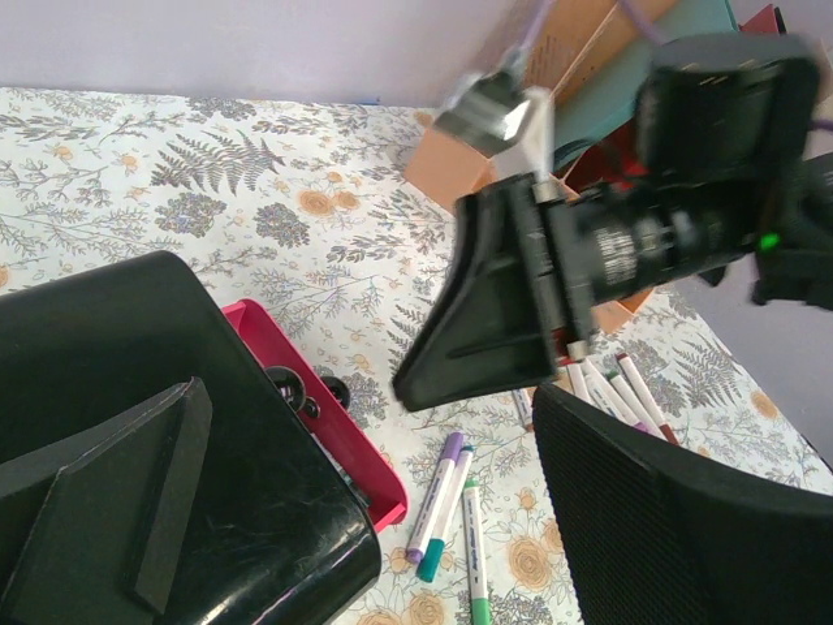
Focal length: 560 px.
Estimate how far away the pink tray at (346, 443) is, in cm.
36.0
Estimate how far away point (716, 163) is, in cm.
25.4
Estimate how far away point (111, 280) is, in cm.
25.4
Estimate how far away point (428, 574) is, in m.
0.412
